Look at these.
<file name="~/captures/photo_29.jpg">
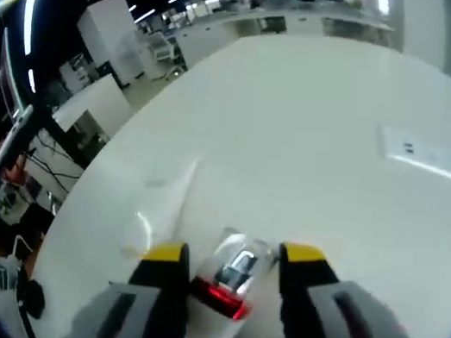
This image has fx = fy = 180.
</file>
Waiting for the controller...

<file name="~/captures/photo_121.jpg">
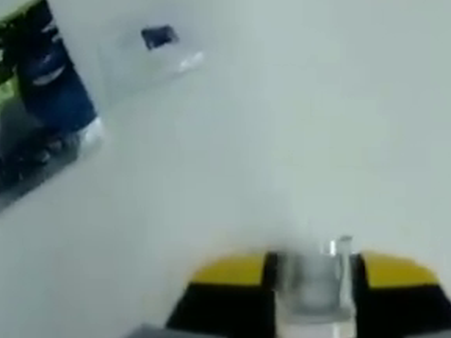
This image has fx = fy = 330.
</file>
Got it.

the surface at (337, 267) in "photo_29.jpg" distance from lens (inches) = 3.8
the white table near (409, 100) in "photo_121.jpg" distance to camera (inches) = 8.0
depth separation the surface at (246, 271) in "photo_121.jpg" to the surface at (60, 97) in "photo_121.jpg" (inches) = 3.3
